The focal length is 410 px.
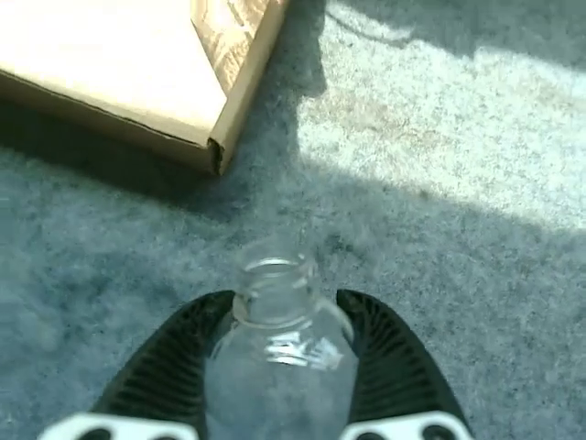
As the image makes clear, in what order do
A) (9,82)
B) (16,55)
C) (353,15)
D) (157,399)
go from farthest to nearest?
(353,15), (16,55), (9,82), (157,399)

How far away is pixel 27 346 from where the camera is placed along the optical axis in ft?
0.552

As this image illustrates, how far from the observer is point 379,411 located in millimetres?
80

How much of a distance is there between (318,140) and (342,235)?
4.9cm

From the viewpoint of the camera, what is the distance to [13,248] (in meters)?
0.175

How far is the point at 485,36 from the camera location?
9.14 inches

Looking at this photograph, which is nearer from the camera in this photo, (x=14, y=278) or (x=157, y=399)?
(x=157, y=399)

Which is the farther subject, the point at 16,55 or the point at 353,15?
the point at 353,15

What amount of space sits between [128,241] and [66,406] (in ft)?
0.229

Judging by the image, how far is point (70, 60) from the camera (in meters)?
0.192

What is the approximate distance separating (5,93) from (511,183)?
0.795 feet

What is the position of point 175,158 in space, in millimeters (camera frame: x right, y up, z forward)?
(-57, 28, 184)

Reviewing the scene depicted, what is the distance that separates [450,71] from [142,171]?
16.8cm

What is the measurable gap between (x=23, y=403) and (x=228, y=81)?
165mm

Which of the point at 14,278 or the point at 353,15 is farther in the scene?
the point at 353,15

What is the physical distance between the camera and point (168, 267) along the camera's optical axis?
18.2 centimetres

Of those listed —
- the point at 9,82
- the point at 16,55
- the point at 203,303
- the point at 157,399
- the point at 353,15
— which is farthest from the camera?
the point at 353,15

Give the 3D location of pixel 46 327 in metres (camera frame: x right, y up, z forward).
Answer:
(-0.106, -0.044, 0.171)

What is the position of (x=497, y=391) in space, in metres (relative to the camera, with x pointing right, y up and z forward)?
(0.091, -0.080, 0.195)

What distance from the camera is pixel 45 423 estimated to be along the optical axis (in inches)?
6.45

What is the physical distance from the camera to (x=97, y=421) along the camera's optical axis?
0.071 metres

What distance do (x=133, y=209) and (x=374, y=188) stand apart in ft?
0.374

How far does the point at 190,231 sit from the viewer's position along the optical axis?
18.7 cm
